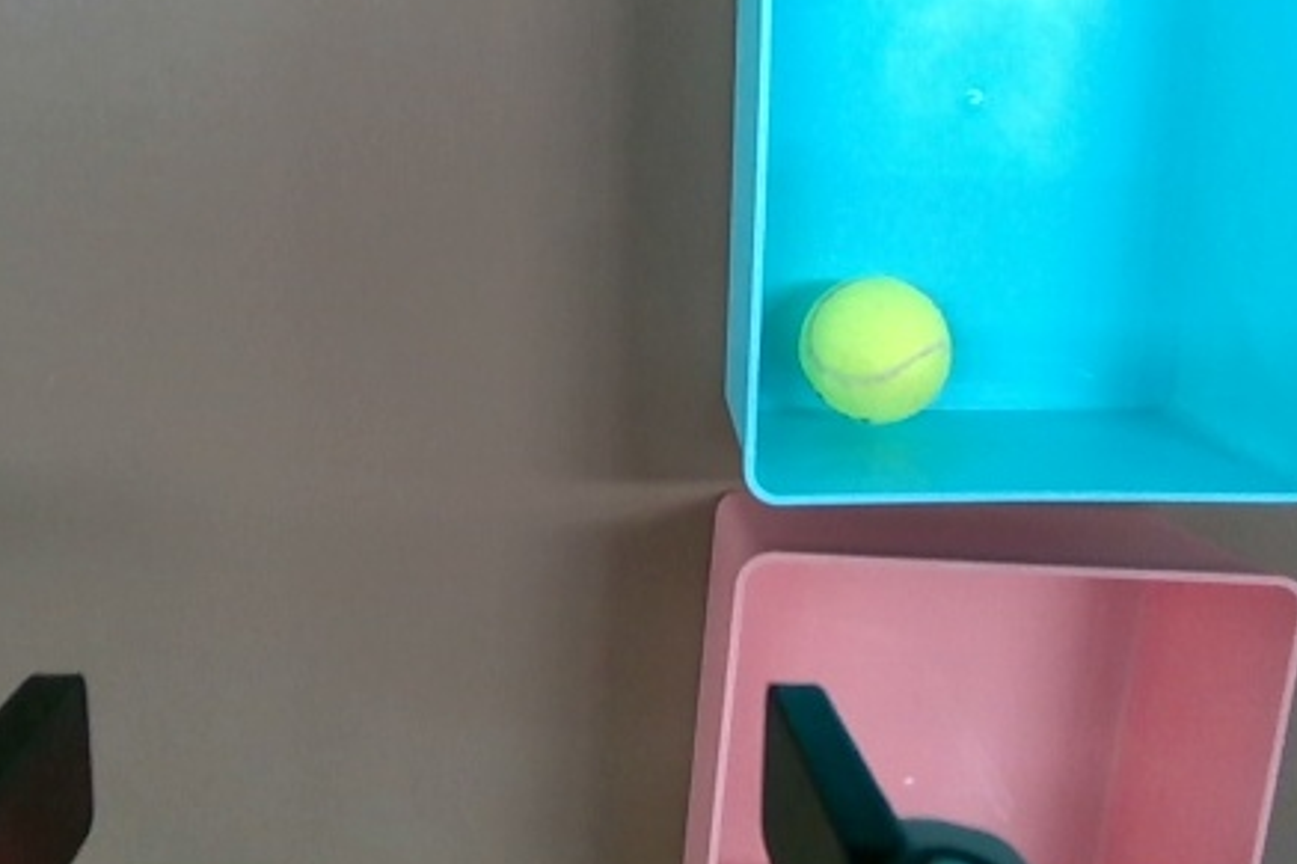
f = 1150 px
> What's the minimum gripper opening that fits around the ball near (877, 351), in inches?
2.5 in.
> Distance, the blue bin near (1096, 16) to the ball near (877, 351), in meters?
0.198 m.
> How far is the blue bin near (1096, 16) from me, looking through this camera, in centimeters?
52.8 cm.
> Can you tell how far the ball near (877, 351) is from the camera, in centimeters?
48.1 cm.
